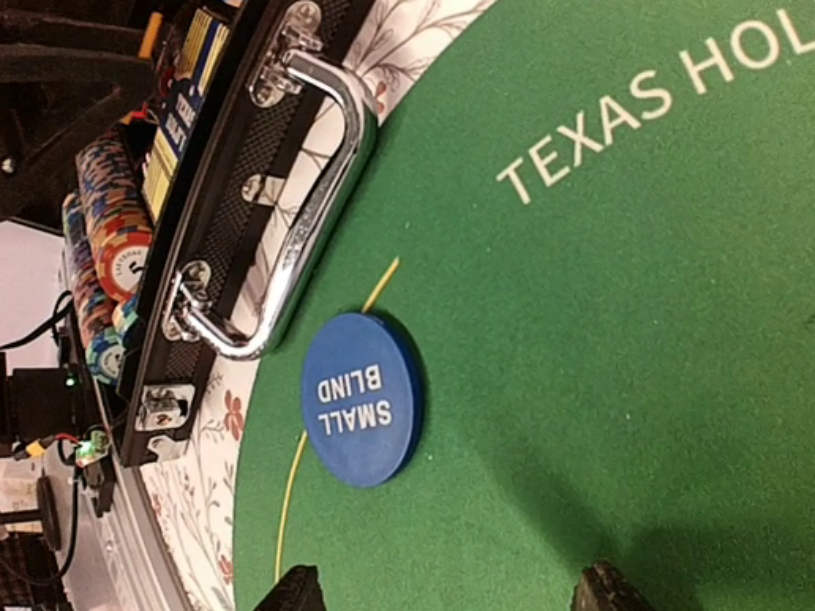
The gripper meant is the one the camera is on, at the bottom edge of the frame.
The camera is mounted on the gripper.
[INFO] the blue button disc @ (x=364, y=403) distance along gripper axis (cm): 5.6
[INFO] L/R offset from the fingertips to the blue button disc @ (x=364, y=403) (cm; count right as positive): -2.2
